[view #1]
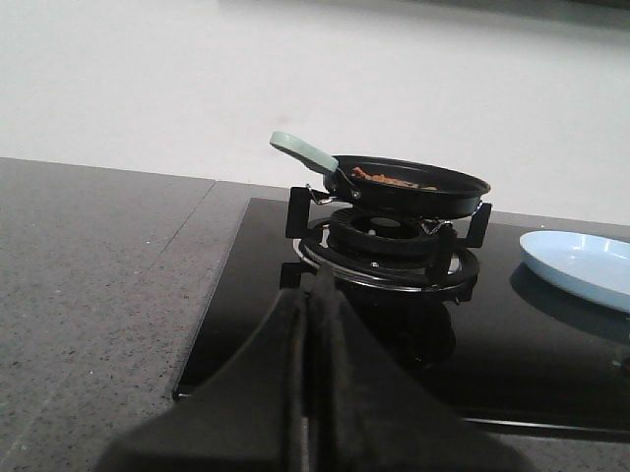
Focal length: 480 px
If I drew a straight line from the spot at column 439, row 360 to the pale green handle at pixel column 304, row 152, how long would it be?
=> 17.5 cm
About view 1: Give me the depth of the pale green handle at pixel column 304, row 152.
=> 36.7 cm
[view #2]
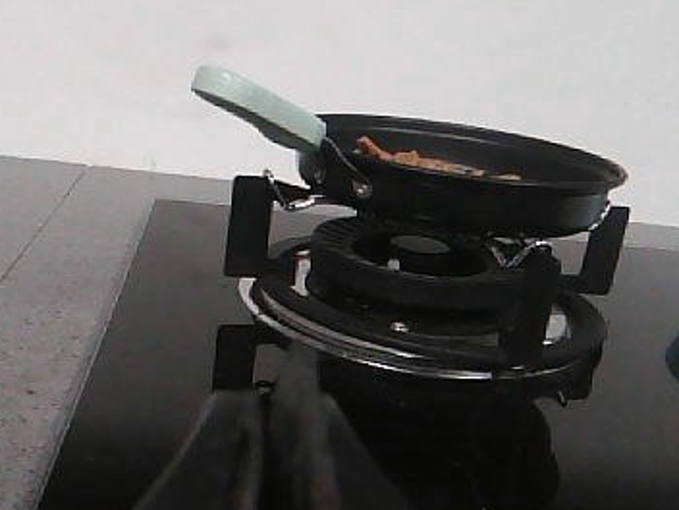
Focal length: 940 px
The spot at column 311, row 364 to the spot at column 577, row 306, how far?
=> 16.9 cm
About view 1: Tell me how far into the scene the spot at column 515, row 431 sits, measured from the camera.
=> 26.1 cm
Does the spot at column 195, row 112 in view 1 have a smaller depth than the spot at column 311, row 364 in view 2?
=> Nope
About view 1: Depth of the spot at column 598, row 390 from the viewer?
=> 29.8 cm
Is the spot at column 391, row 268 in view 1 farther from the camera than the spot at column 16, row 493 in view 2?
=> Yep
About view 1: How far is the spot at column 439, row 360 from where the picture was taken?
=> 31.2 cm
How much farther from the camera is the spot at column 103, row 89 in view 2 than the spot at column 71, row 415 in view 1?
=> 47.1 cm
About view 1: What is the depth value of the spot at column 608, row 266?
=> 50.7 cm
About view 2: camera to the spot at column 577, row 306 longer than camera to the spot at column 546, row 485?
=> Yep
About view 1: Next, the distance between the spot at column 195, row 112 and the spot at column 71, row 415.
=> 53.3 cm
